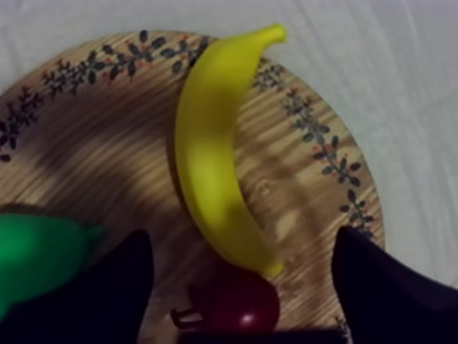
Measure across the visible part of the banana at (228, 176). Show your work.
Actual span ≈ 13.3 cm
Edges: (227, 260), (230, 37)
Span in pixels = √((230 - 227)² + (260 - 37)²) = 223 px
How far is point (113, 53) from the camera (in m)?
0.201
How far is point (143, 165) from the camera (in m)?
0.219
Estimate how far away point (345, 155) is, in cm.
24.7
